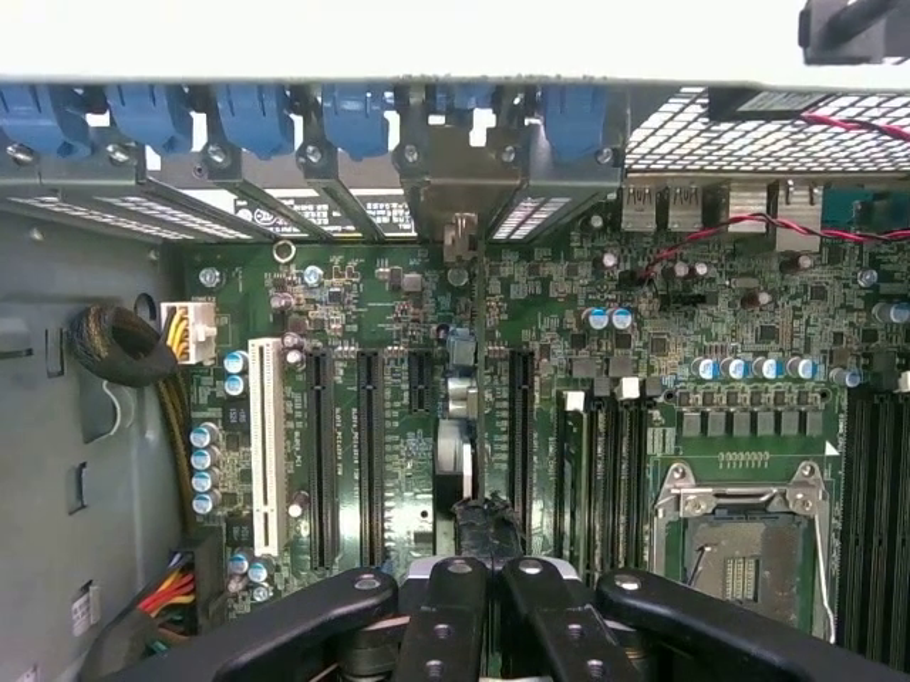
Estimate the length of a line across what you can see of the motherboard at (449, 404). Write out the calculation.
Physical size ~ 27.8 cm
Opposite edges: (192, 395), (856, 420)
Apparent size = sqrt((856 - 192)**2 + (420 - 395)**2) = 664 px
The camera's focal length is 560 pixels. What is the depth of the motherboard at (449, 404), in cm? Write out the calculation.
Distance from the camera = focal length * physical size / apparent size = 560 * 27.8 / 664 = 23.4 cm
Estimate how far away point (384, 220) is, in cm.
18.5
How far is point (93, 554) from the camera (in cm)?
17.9
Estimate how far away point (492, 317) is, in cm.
22.9
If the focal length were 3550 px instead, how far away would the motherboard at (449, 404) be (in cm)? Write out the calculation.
Distance from the camera = focal length * physical size / apparent size = 3550 * 27.8 / 664 = 148.6 cm
